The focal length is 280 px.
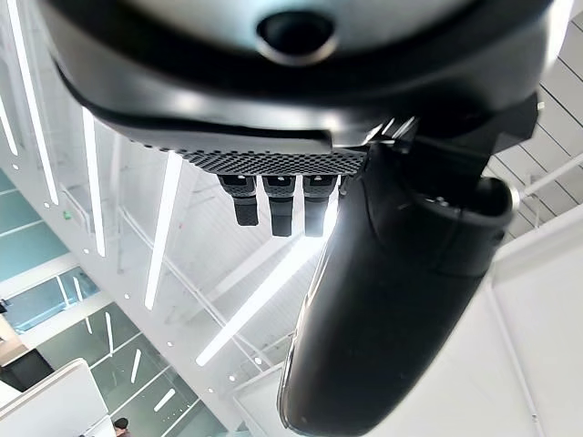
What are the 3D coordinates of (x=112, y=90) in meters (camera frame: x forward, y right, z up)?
(0.048, -0.033, 0.024)

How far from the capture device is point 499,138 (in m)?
0.052

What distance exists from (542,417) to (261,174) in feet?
6.314

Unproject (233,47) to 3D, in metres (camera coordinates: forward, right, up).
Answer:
(0.042, -0.011, 0.028)

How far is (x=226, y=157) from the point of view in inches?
3.15

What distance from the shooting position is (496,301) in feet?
4.303

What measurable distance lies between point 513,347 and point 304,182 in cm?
165.1

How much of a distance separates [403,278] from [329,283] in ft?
0.062

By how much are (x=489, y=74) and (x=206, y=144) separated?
0.055 metres

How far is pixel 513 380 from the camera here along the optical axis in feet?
4.462

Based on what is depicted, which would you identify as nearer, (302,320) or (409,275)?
(409,275)

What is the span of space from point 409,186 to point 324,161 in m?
0.033

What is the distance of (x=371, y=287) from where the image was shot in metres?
0.064

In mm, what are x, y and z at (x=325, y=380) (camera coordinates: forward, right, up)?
(78, 6, -43)

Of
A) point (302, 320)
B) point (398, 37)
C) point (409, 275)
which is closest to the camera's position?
point (398, 37)

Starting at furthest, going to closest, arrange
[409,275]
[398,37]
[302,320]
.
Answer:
[302,320] > [409,275] > [398,37]

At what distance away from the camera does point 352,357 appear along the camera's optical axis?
0.073 meters

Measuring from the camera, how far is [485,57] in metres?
0.040

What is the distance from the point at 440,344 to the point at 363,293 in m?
0.025

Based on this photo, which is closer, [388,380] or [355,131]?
[355,131]

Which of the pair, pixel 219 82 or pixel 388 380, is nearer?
pixel 219 82

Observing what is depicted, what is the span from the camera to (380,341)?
7.0 centimetres

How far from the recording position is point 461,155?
0.053 meters
